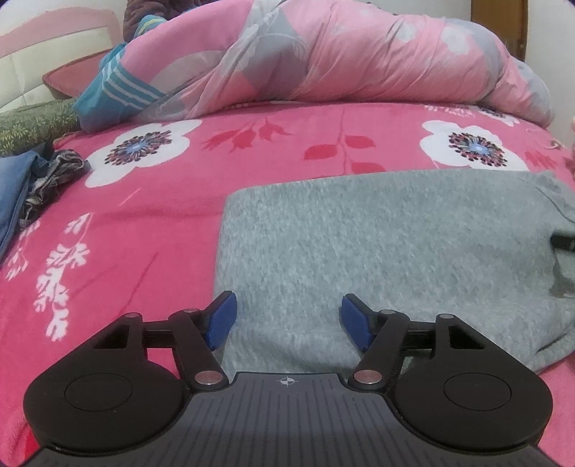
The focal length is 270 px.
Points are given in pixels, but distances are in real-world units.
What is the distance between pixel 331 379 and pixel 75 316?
21.5cm

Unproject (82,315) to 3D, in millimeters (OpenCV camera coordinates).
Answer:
(-167, 63, 165)

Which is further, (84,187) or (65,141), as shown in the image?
(65,141)

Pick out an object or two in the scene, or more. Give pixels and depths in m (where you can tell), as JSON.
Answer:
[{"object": "grey garment", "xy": [388, 252], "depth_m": 0.195}, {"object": "pink floral bed", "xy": [151, 230], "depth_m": 0.241}, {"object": "blue cloth", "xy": [13, 201]}]

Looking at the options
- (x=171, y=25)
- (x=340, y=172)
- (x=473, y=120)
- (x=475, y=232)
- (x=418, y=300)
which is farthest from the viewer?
(x=473, y=120)

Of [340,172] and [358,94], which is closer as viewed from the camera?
[340,172]

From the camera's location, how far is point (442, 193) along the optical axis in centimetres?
23.4

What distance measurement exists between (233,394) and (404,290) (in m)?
0.15

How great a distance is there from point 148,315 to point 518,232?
313 mm

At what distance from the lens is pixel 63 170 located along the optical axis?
12.53 inches

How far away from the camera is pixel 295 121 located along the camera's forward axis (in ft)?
1.43

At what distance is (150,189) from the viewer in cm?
30.5

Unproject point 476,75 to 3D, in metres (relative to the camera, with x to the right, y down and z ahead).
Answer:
(0.479, -0.415, 0.467)

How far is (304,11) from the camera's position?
39.4 cm

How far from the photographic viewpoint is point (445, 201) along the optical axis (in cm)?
22.7

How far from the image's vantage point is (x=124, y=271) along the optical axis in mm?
202

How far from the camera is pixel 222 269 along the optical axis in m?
0.18

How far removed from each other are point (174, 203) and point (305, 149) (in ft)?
0.63
